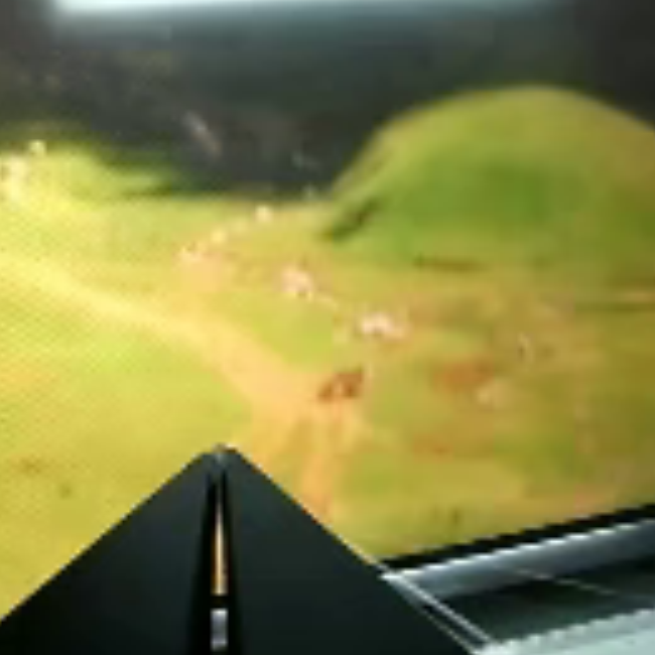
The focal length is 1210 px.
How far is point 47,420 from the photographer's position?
0.358 metres

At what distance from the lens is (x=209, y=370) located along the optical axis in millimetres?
372

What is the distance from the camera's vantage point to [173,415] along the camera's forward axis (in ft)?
1.214

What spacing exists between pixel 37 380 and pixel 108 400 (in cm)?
2.2

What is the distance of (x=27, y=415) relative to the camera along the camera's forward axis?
35.6cm

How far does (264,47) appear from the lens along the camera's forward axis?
0.363 meters

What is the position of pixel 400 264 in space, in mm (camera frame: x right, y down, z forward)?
(23, -20, 392)

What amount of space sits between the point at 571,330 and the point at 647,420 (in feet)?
0.150

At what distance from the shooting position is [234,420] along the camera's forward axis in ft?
1.238

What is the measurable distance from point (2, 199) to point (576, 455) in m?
0.213

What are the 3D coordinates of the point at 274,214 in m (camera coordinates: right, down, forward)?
(-0.016, -0.035, 0.372)

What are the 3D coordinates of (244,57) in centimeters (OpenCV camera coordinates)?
(-2.5, -8.1, 36.2)

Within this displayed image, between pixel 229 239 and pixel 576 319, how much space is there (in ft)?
0.413

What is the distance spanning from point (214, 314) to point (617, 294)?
0.467 feet

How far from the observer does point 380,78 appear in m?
0.378

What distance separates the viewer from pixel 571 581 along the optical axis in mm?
427

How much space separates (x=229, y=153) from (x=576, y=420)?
0.505 feet

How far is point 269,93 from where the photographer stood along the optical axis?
0.366 meters
